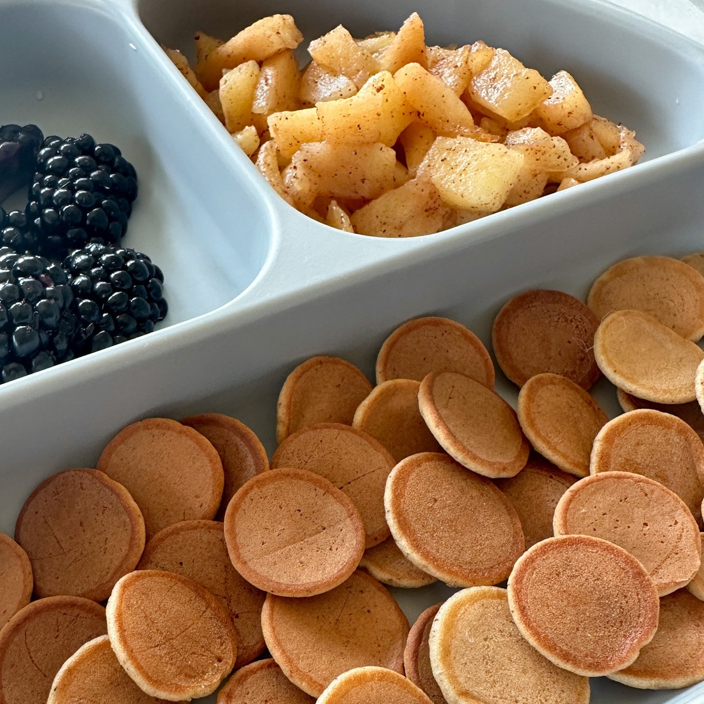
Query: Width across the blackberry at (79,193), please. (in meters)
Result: Just about 0.03m.
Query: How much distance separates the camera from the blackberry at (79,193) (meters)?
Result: 0.29m or so.
